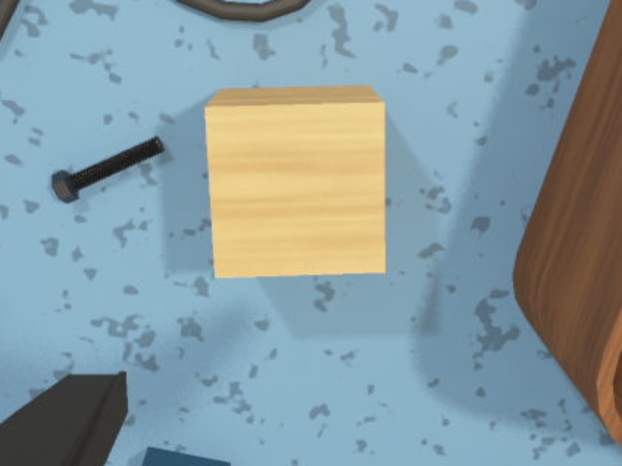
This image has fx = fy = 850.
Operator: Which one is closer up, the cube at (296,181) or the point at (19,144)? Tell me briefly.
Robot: The cube at (296,181).
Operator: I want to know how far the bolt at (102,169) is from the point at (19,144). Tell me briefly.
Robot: About 0.029 m, straight-line.
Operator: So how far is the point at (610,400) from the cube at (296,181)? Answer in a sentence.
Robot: I'd say 0.101 m.
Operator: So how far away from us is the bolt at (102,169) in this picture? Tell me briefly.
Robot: 0.277 m.
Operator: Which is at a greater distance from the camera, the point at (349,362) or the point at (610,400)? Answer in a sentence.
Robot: I think the point at (349,362).
